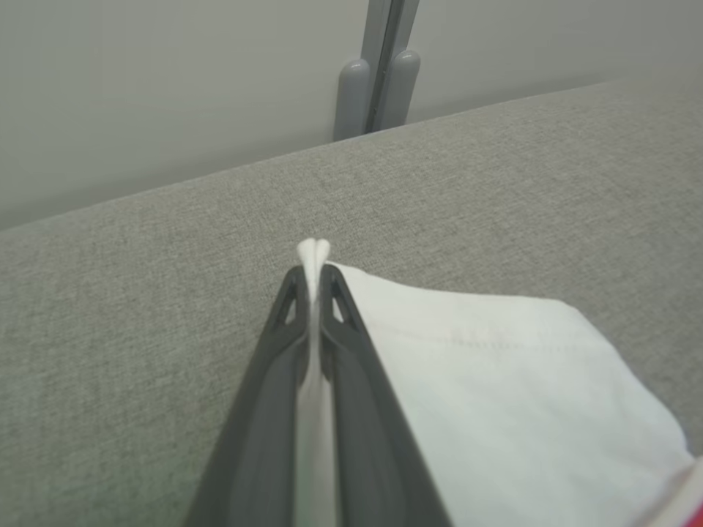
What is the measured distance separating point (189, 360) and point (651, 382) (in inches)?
5.72

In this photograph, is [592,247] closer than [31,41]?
Yes

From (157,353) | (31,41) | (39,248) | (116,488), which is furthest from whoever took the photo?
(31,41)

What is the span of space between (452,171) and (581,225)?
5.7cm

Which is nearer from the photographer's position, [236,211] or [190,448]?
[190,448]

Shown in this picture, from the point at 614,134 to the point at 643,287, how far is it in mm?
101

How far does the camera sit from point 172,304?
0.119m

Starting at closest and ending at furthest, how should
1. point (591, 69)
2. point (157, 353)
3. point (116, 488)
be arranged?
point (116, 488) < point (157, 353) < point (591, 69)

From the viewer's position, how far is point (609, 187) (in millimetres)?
169

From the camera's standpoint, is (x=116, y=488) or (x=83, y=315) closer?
(x=116, y=488)

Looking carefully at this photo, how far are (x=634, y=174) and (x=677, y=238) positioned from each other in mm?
39

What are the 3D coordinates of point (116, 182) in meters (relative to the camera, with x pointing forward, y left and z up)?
(0.316, 0.222, 0.076)

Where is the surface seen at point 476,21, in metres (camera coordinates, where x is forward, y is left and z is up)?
(0.372, -0.131, 0.254)

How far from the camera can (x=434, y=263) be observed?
13.6 centimetres

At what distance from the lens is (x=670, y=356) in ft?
0.405

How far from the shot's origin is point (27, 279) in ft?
0.399

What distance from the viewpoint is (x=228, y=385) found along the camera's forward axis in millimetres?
104

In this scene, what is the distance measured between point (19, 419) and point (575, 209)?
8.42 inches

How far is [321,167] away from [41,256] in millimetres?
122

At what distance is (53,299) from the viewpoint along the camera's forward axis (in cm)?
11.7

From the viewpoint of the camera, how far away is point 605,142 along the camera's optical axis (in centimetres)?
19.0

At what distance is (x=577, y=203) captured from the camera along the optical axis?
0.161 meters

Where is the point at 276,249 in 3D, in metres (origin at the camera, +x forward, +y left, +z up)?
(0.136, 0.029, 0.005)
